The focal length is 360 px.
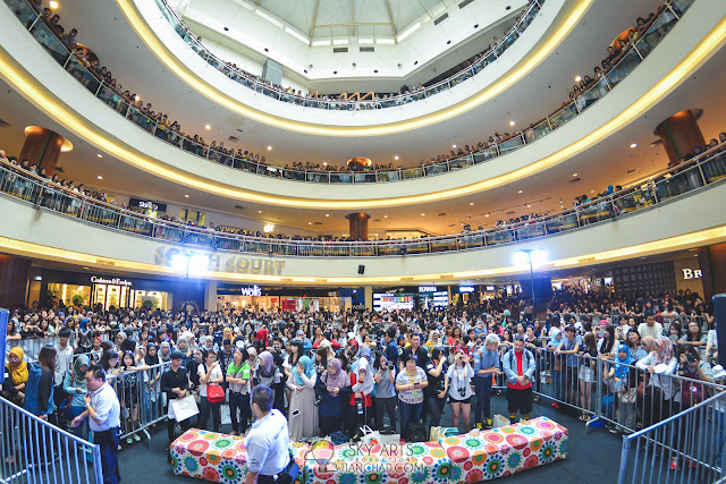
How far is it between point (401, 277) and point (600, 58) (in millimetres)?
14306

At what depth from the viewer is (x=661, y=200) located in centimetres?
1098

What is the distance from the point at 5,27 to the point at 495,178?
64.6 ft

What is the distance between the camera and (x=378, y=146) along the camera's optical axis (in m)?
24.4

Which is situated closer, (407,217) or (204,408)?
(204,408)

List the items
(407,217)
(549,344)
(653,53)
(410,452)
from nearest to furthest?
(410,452) → (549,344) → (653,53) → (407,217)

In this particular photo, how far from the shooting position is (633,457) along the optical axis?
4.93 meters

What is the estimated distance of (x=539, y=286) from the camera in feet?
60.1

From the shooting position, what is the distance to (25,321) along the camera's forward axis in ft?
33.6

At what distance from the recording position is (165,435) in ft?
20.5

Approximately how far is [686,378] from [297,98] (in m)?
22.8

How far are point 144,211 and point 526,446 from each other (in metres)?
21.0

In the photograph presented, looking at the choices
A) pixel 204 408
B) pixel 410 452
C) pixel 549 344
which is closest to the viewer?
pixel 410 452

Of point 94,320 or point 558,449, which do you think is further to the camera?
point 94,320

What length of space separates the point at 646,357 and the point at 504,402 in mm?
3130

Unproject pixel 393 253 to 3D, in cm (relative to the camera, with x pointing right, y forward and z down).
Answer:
(169, 2031, 64)

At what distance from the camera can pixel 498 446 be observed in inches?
188

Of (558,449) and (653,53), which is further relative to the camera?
(653,53)

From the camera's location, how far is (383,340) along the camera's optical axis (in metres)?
9.50

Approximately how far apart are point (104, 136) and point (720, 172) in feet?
67.8

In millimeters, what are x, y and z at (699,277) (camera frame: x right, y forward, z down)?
(13841, 14828, 1447)

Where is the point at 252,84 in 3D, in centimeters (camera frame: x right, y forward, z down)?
(-662, 2158, -944)

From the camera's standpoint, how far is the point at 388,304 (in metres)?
22.8
